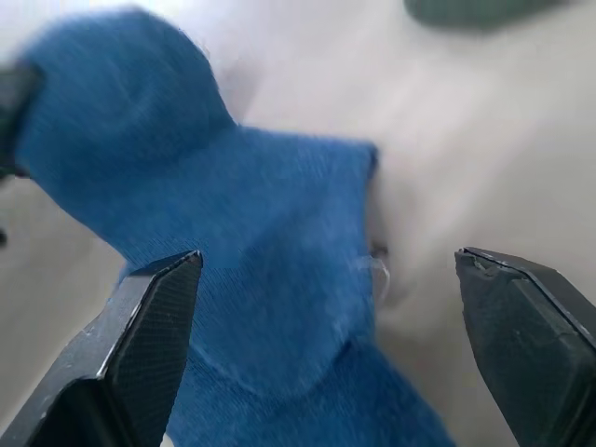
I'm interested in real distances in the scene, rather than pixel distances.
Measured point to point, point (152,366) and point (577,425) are 7.3cm apart.
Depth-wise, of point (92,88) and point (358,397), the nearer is point (358,397).
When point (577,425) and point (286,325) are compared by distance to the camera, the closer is point (577,425).
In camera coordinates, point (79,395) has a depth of 5.5cm.
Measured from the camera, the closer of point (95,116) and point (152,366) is point (152,366).
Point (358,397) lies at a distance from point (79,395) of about 7.0cm.
